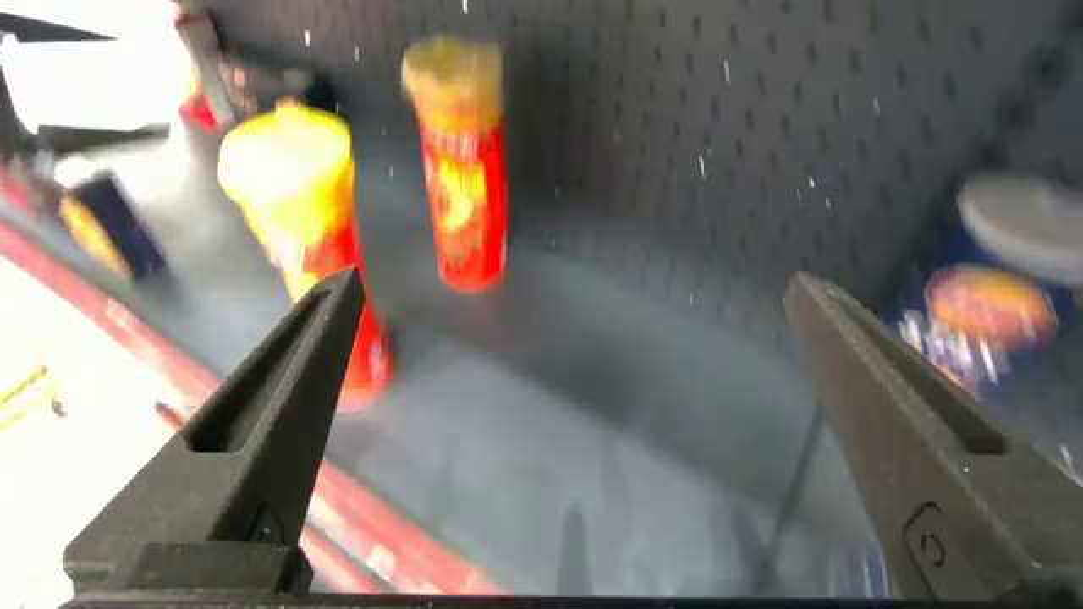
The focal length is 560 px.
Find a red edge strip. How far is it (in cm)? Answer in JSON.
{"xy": [351, 516], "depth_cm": 40.0}
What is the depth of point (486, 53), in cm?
41.9
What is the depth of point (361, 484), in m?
0.400
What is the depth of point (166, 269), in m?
0.570
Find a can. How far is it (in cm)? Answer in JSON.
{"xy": [449, 65], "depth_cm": 41.1}
